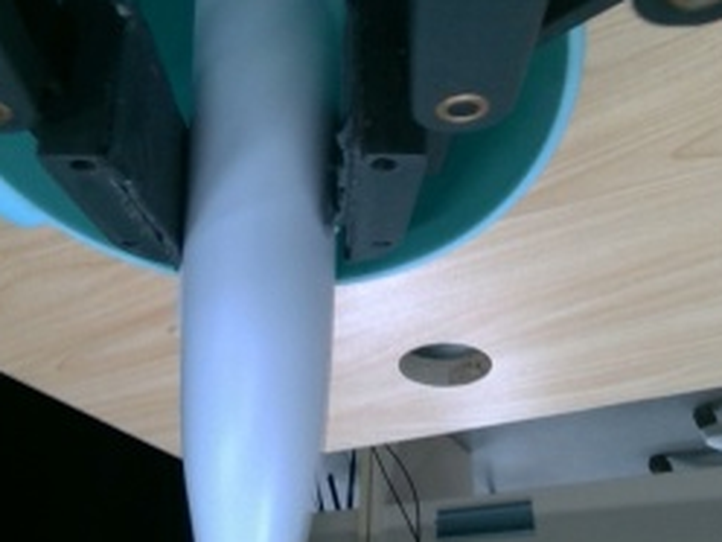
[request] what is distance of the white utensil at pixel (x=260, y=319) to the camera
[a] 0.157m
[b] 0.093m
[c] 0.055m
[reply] [b] 0.093m
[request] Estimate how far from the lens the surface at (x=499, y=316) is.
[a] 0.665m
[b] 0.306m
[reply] [b] 0.306m
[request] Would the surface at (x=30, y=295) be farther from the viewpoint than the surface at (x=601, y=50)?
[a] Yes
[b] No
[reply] [a] Yes
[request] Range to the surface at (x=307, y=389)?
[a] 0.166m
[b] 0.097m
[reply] [b] 0.097m
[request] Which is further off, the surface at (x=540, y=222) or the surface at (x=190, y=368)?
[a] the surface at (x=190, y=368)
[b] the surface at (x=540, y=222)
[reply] [b] the surface at (x=540, y=222)
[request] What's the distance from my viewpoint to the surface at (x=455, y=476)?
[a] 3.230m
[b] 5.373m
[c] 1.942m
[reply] [c] 1.942m
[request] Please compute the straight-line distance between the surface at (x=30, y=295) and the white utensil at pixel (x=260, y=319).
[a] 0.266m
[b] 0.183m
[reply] [a] 0.266m
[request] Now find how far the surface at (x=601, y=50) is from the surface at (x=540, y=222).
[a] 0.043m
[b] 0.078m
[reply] [b] 0.078m
